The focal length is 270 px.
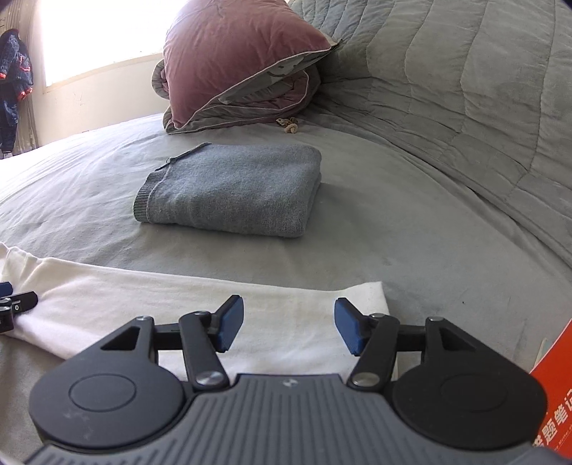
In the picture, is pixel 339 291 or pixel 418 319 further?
pixel 339 291

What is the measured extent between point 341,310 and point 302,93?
75.0 centimetres

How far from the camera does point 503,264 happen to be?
0.660 ft

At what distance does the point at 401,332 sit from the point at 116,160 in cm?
62.4

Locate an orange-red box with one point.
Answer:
(556,393)

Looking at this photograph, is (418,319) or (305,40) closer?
(418,319)

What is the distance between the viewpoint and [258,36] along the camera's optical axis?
43.6 centimetres

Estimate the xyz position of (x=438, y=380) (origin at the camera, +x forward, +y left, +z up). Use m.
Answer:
(0.051, -0.037, -0.035)

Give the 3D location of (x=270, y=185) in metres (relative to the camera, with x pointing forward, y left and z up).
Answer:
(0.254, 0.017, 0.050)

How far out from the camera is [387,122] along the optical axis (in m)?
0.501

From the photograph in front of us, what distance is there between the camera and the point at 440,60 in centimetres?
31.9

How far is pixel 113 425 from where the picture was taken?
3.5cm

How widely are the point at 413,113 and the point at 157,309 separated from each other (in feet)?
1.673

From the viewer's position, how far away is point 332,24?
67.5 centimetres

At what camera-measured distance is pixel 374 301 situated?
0.177 metres

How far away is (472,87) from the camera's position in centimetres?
27.9

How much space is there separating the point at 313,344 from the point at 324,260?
86 millimetres

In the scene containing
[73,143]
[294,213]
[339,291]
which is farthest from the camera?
[73,143]
